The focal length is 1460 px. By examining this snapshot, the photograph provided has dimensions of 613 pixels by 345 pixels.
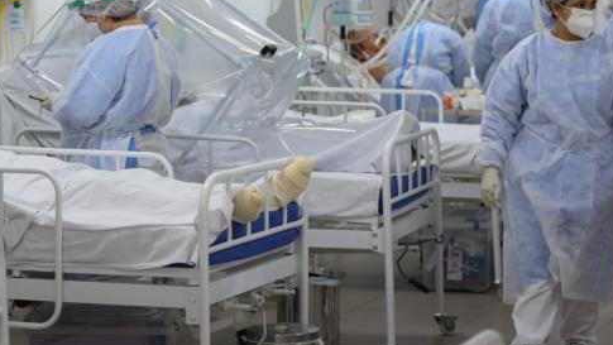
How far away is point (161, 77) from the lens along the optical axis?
6.17m

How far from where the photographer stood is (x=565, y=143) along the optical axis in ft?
18.6

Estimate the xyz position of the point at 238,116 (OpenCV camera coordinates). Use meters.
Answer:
(-0.31, -0.25, 6.67)

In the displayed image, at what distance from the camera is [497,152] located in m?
5.79

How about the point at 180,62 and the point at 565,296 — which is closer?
the point at 565,296

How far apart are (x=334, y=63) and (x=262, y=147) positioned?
238cm

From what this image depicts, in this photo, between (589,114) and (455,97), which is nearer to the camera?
(589,114)

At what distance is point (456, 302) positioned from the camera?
24.5ft

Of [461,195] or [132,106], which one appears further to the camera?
[461,195]

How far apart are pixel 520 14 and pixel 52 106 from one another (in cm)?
393

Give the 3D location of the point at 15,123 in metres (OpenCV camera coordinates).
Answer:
(-1.40, -0.24, 7.00)

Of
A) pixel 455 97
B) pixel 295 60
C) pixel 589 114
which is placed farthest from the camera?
pixel 455 97

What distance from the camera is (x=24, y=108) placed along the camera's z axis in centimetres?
693

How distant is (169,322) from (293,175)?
0.81m

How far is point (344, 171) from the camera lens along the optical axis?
6454 millimetres

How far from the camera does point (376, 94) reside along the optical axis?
8.12 metres

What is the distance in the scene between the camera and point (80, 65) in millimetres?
6124

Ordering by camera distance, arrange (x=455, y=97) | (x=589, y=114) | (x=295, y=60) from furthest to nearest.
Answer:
(x=455, y=97), (x=295, y=60), (x=589, y=114)

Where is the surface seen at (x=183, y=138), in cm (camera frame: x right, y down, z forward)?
(-56, -15, 659)

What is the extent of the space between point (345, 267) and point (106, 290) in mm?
3733

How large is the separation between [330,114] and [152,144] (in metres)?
2.74

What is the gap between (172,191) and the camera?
16.4 feet

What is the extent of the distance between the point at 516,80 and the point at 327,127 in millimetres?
1572
